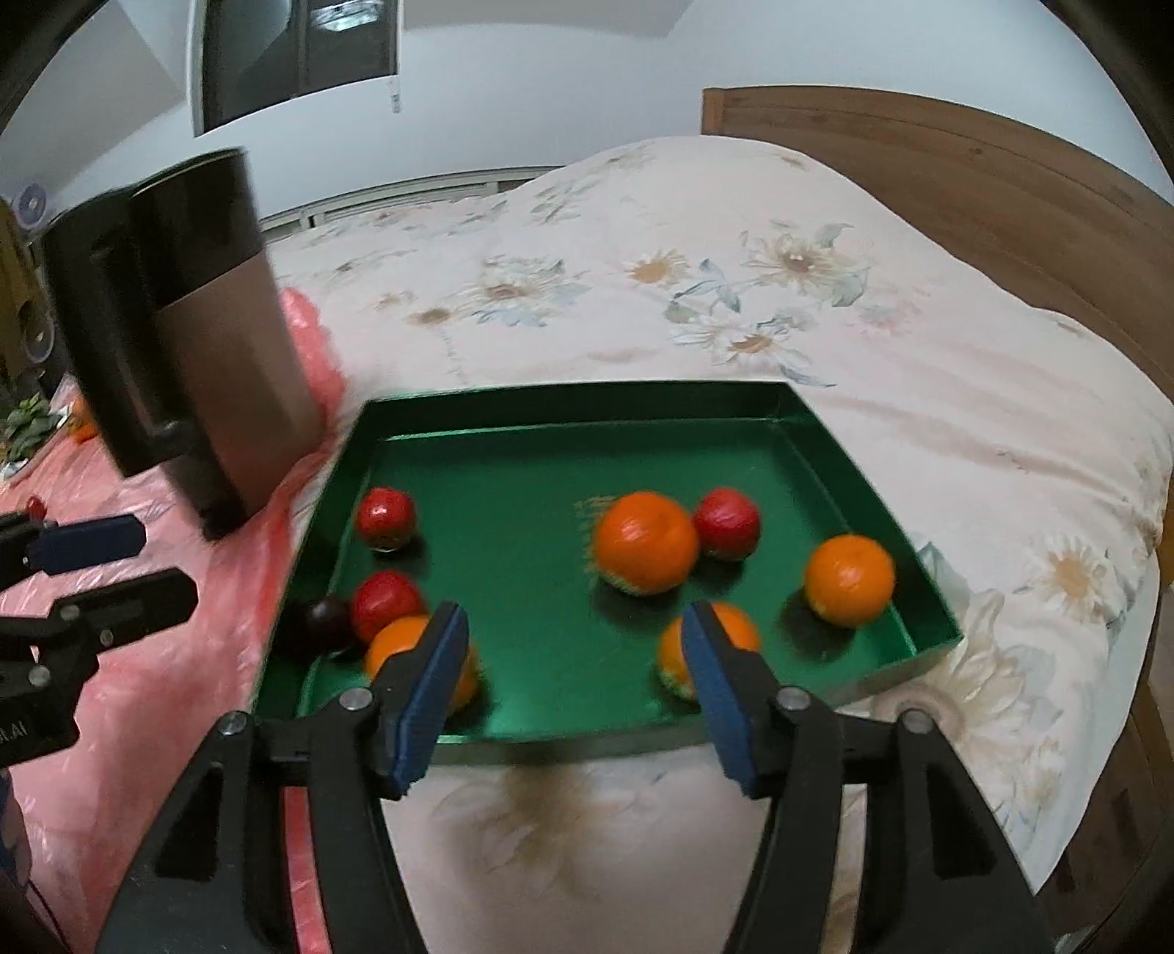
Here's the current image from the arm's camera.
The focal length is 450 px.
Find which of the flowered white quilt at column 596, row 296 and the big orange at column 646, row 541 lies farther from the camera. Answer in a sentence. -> The flowered white quilt sits farther back.
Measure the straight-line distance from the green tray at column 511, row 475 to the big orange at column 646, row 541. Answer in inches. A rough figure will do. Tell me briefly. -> Close to 4 inches.
